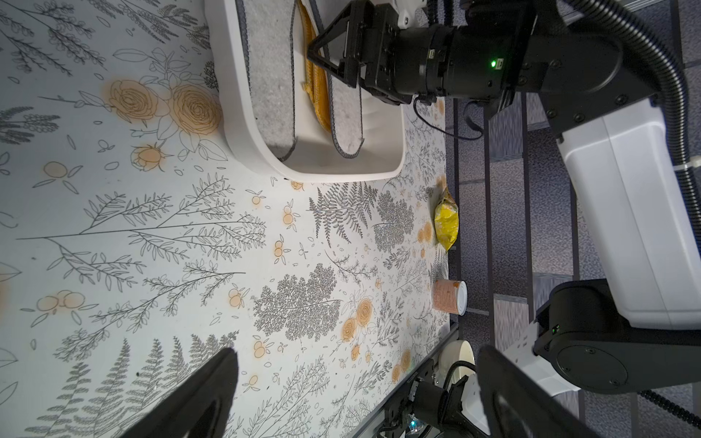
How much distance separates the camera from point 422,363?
21.66 inches

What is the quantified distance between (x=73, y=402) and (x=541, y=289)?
0.803 metres

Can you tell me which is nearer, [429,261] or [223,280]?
[223,280]

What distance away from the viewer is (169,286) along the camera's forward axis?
0.196m

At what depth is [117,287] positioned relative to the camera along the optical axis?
0.564 feet

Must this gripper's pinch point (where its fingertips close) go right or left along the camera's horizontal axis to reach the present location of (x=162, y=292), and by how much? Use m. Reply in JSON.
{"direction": "left", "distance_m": 0.150}

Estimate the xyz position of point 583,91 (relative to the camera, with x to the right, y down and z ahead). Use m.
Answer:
(0.151, -0.078, 0.162)

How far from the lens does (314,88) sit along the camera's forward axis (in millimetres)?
290

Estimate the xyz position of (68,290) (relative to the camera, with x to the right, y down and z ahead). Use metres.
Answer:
(-0.180, 0.043, 0.155)

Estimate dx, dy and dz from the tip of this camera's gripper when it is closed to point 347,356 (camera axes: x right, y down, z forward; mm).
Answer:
(-10, 138, 262)

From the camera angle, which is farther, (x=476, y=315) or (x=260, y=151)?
(x=476, y=315)

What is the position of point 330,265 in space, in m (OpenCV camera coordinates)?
(-0.031, 0.062, 0.335)

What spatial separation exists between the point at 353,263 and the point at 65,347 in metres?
0.284

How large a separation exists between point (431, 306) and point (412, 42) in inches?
20.69

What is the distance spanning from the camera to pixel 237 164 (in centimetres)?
24.0

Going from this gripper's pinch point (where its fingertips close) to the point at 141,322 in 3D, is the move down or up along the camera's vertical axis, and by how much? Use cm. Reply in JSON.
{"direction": "down", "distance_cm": 2.2}

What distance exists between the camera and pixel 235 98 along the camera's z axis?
18.3 centimetres

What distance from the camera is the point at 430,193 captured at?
0.606 meters

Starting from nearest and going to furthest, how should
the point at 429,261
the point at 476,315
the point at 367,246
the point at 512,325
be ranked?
1. the point at 367,246
2. the point at 429,261
3. the point at 512,325
4. the point at 476,315

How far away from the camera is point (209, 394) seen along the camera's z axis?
8.1cm

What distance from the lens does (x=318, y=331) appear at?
1.033ft

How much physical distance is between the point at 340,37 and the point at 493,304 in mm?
719

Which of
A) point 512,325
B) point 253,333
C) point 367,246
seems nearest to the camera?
point 253,333

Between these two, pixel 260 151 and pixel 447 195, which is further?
pixel 447 195

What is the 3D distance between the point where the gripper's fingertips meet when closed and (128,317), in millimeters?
182

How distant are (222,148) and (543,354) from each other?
37.3 cm

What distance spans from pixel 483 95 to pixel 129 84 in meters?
0.272
